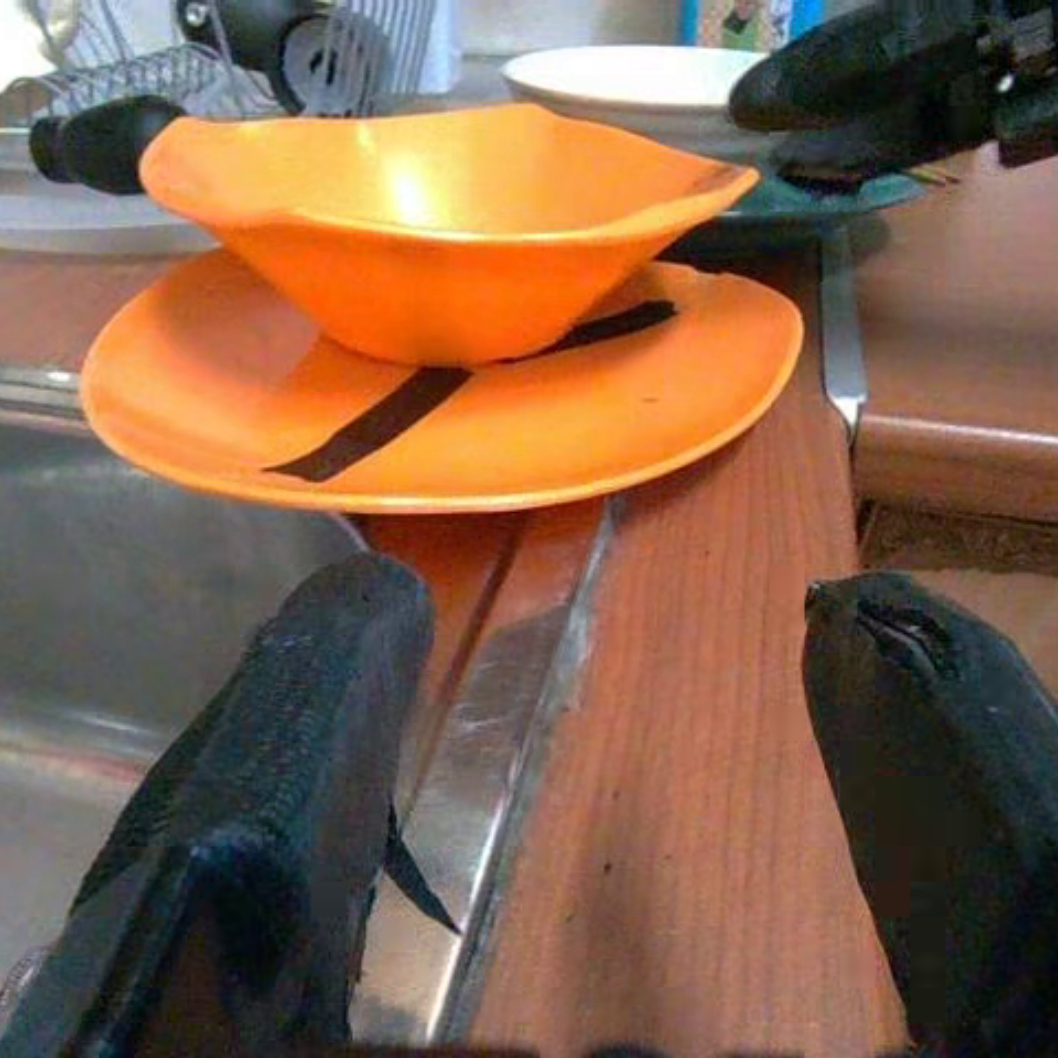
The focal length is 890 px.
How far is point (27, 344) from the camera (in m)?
0.338
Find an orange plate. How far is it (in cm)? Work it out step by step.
Position in the image: (210, 384)
Edge pixels: (84, 376), (776, 396)
Span in the image = √((776 - 84)² + (396 - 376)²) = 692 px
Real span ≈ 19.5 cm
Distance from the camera = focal length × real span / span in the image = 890 × 19.5 / 692 = 25.1 cm
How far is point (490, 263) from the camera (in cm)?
22.6
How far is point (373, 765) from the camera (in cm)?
7.7
